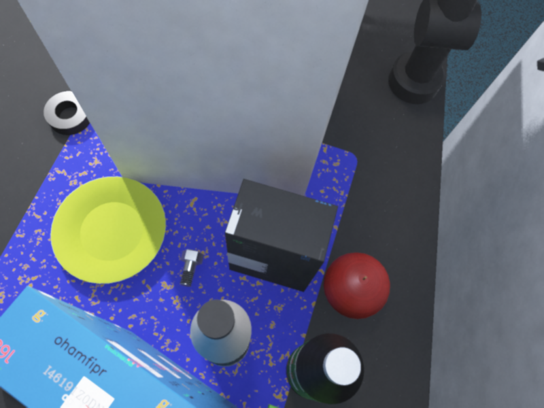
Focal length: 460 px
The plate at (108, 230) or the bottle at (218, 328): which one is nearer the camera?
That's the bottle.
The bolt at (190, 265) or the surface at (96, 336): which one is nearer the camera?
That's the surface at (96, 336).
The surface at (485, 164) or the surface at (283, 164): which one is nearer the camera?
That's the surface at (283, 164).
